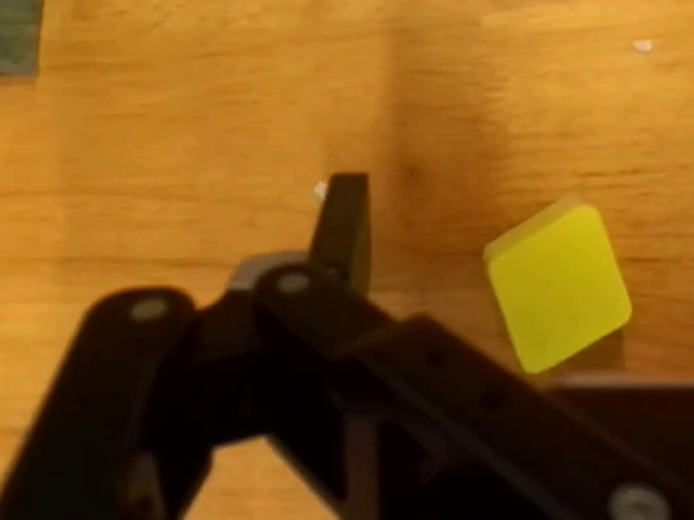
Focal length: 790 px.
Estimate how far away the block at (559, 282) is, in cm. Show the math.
Actual size ≈ 3.0 cm
Opposite edges: (499, 305), (616, 261)
Size in the image = √((616 − 499)² + (305 − 261)²) = 125 px
Distance = focal length × actual size / size in the image = 790 × 3.0 / 125 = 19.0 cm
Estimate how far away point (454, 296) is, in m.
0.219
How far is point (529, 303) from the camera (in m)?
0.192
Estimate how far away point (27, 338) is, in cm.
23.1
